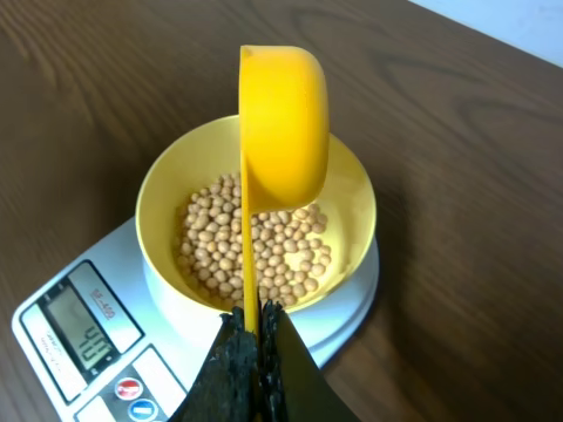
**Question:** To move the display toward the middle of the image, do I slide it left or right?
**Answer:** Right

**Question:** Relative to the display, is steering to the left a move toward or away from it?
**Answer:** Toward

